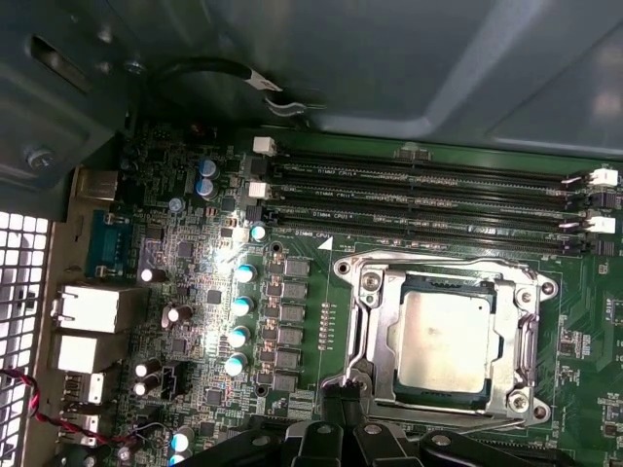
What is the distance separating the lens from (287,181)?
17.9 cm

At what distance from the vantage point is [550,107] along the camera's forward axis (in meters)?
0.138

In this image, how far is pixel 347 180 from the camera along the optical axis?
7.11 inches

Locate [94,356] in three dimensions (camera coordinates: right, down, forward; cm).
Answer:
(-8.6, 4.7, 15.4)

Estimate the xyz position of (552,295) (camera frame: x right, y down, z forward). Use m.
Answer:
(0.111, 0.026, 0.175)

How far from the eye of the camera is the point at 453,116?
0.511 feet

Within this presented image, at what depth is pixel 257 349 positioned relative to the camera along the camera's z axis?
179mm

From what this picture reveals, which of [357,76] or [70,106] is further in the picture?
[357,76]

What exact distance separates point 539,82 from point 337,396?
124 mm

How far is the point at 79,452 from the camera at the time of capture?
167 millimetres

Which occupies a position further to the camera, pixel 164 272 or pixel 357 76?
pixel 164 272

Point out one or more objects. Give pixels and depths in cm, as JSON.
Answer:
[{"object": "silver cpu cover", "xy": [368, 332], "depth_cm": 17.2}, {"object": "green circuit board", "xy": [312, 292], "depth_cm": 18.0}]

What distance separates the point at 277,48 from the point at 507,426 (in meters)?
0.182

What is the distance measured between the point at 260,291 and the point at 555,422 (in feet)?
0.481

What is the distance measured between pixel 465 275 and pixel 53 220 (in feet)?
0.572

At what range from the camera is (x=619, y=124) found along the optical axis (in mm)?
146

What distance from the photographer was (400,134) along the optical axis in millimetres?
182

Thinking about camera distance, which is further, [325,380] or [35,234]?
[325,380]
